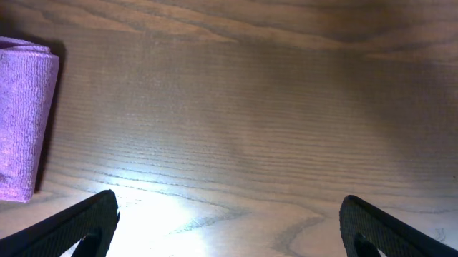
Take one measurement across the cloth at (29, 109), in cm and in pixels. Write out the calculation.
Physical size: about 15.7 cm
Opposite edges: (29, 42), (29, 199)
Apparent size = 199 - 42 = 157 px
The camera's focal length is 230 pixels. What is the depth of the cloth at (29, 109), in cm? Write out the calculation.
Distance = focal length * physical size / apparent size = 230 * 15.7 / 157 = 23.0 cm
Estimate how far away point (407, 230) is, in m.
0.065
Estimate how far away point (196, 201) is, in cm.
24.5
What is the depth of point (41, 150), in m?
0.238
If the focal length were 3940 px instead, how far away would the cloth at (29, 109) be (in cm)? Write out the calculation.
Distance = focal length * physical size / apparent size = 3940 * 15.7 / 157 = 394.0 cm
